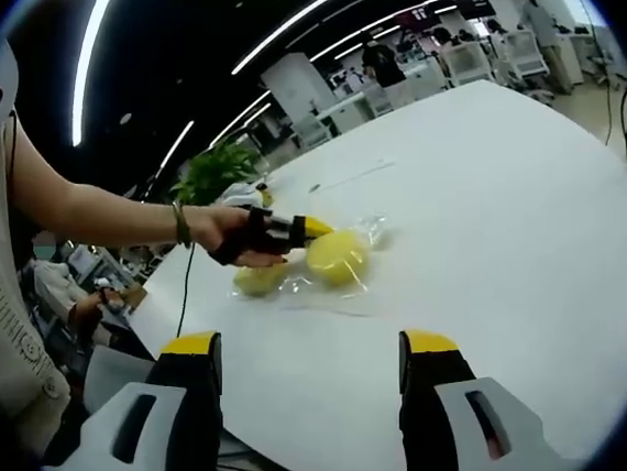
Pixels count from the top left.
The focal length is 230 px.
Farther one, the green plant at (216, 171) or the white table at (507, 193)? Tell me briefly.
The green plant is further.
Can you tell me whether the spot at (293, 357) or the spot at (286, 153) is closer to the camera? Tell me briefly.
The spot at (293, 357) is in front.
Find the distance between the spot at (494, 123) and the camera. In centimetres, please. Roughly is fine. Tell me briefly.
I'd say 35 centimetres.
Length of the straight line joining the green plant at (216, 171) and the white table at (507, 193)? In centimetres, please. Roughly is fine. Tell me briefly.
The distance is about 92 centimetres.
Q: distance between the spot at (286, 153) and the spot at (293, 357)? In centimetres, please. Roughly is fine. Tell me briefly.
About 486 centimetres, straight-line.
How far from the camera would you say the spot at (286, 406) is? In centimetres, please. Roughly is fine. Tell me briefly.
It's roughly 20 centimetres from the lens.
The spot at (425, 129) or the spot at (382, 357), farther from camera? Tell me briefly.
The spot at (425, 129), I'd say.
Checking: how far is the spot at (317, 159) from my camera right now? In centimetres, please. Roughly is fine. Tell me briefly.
Looks like 98 centimetres.
